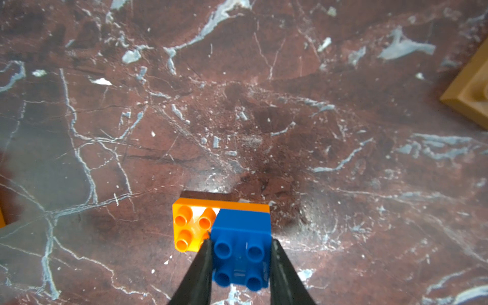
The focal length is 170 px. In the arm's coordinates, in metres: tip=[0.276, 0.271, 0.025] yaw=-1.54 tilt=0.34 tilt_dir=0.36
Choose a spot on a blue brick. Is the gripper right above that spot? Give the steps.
Blue brick: pixel (242, 224)
Going straight down, the gripper lands at: (240, 247)
Gap right in the image ≈ 0.000 m
Gap up in the image ≈ 0.012 m
Image right, in the arm's axes = (cos(yaw), sin(yaw)) = (cos(-1.54), sin(-1.54)) = (0.031, -1.000)
Image up, in the arm's axes = (-sin(yaw), cos(yaw)) = (1.000, 0.031)
Move = gap right × image right + gap up × image up = 0.000 × (0.031, -1.000) + 0.012 × (1.000, 0.031) = (0.012, 0.000) m
Target = tip + move = (0.276, 0.271) + (0.012, 0.000) = (0.288, 0.271) m
Length of the move = √(0.012² + 0.000²) = 0.012 m
Lined up (within 0.02 m)? 0.012 < 0.02, so yes
